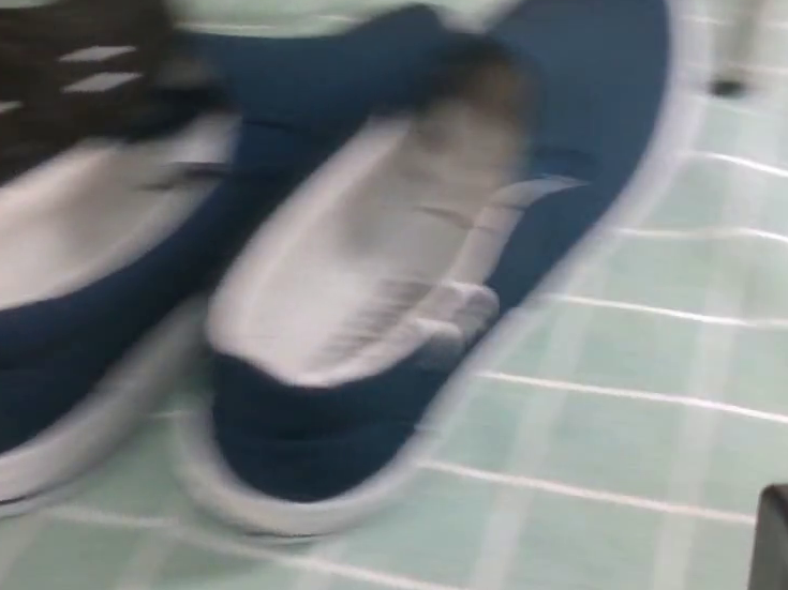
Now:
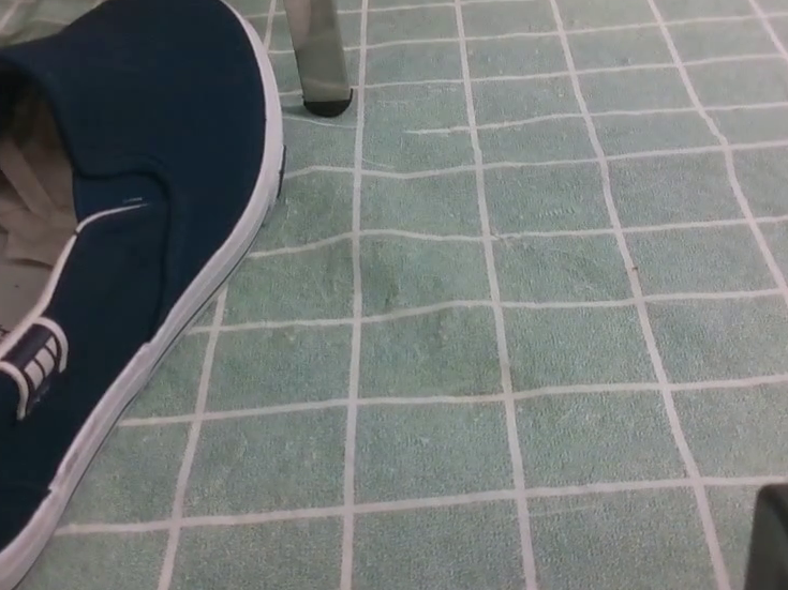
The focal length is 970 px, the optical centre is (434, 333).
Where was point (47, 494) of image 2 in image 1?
[424, 429]
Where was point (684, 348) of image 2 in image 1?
out of view
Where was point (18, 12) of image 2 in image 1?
out of view
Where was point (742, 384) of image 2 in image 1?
out of view
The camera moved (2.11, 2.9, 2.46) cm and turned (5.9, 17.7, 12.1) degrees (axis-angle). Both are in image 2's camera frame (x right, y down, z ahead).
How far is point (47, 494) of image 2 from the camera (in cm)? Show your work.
Same point in image 1: (424, 429)
Lens distortion: small
With the camera's turn undone = (424, 429) rotated by (-5.9, -17.7, -12.1) degrees = (146, 572)
Parallax in x = 146 - 47 = 99 px
Pixels from centre = 146 - 434 = -288 px
Depth = (focal length × move right - pixels from centre × move ahead) / parallax = (970 × 2.11 - (-288) × 2.46) / 99 = (2046.7 - (-708.48)) / 99 = 2755.18 / 99 = 27.8 cm
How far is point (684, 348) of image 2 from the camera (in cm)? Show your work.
Same point in image 1: out of view, so can't triangulate
Depth by eye ≈ 33.8 cm
